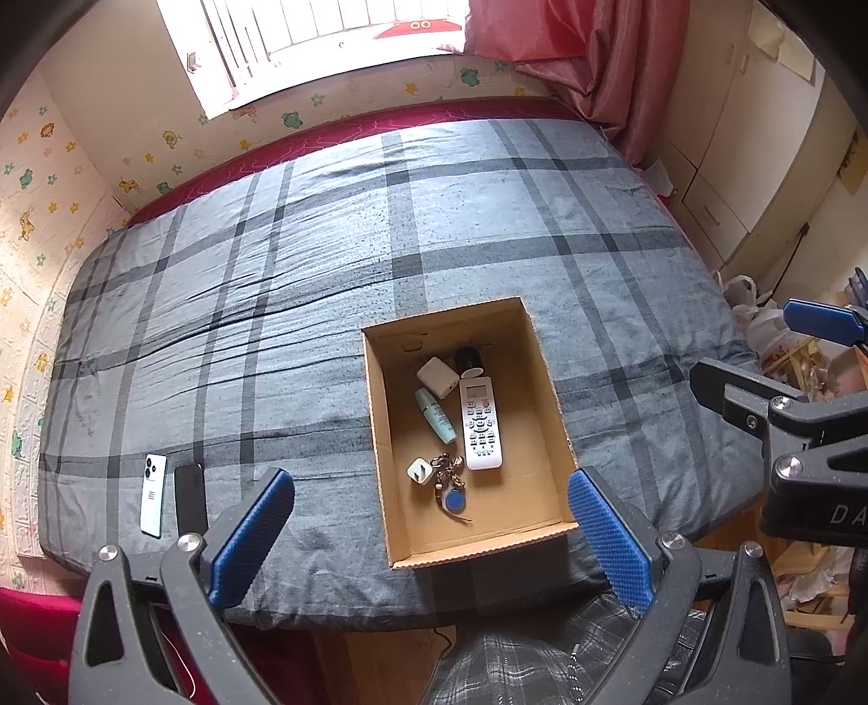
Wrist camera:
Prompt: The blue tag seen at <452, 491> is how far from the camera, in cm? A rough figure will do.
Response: 43 centimetres

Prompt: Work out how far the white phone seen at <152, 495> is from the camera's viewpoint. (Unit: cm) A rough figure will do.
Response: 46 centimetres

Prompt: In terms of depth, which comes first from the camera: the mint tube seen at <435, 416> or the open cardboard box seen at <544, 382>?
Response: the open cardboard box

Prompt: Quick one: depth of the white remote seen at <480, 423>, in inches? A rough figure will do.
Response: 18 inches

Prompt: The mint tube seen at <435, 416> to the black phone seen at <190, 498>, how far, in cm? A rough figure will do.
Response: 46 centimetres

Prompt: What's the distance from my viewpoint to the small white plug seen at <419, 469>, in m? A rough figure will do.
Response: 0.43 metres

